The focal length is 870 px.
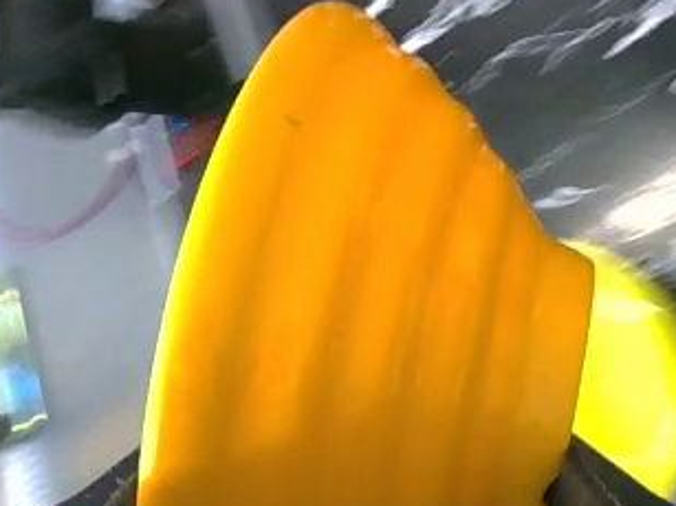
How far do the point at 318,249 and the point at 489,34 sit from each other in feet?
1.027

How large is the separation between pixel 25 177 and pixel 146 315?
0.248 m

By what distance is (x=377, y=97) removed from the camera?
0.131m

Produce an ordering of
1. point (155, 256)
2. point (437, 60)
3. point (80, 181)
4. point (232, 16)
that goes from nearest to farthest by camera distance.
point (437, 60) < point (232, 16) < point (155, 256) < point (80, 181)

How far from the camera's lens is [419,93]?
136mm

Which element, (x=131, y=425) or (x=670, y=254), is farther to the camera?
(x=131, y=425)

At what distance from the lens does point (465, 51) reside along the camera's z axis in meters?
0.414

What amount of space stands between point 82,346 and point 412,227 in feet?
2.148

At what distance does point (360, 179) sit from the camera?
0.397 feet

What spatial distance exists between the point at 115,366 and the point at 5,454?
0.259 meters

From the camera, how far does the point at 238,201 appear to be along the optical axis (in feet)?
0.368

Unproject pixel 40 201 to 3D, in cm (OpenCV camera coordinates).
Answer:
(-26.4, -4.5, 78.7)

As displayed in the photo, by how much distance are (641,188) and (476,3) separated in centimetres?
12.5

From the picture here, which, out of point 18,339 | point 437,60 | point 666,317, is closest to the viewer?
point 666,317

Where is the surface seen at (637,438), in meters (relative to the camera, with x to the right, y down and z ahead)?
(0.104, 0.064, 0.290)

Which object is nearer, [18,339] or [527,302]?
[527,302]

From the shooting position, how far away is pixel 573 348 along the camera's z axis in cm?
12.8

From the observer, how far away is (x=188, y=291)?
4.25 inches

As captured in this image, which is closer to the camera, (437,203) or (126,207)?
(437,203)

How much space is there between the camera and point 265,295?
0.110 metres

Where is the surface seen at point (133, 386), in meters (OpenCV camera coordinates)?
(-0.157, 0.103, 0.664)

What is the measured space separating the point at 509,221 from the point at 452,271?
16 mm

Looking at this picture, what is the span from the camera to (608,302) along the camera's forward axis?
30.3 centimetres
